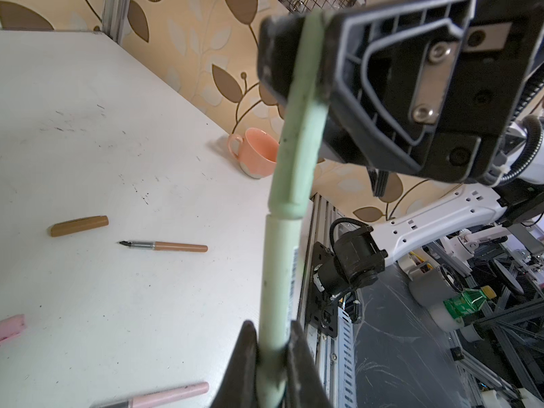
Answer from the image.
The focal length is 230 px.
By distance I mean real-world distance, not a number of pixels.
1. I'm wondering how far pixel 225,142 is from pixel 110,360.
roughly 47.9 cm
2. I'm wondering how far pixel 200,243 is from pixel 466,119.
roughly 36.0 cm
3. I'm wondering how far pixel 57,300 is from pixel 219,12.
roughly 63.9 cm
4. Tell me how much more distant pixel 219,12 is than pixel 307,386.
It's 50.2 cm deeper.
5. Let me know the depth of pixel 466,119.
Maybe 10.0 cm.
